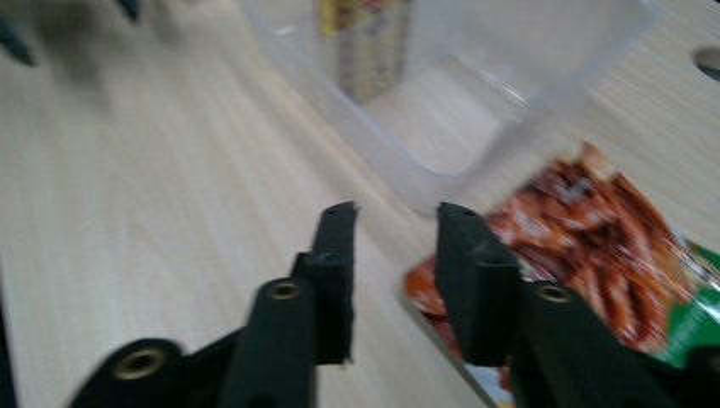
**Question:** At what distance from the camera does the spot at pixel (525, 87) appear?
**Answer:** Depth: 27.5 centimeters.

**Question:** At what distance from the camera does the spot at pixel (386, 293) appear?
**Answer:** Depth: 19.9 centimeters.

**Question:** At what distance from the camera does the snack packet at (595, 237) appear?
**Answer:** Depth: 20.7 centimeters.

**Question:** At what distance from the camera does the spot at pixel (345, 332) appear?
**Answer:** Depth: 7.7 centimeters.

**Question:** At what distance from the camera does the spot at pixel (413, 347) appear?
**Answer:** Depth: 18.5 centimeters.

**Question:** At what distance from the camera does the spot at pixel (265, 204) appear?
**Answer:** Depth: 22.7 centimeters.

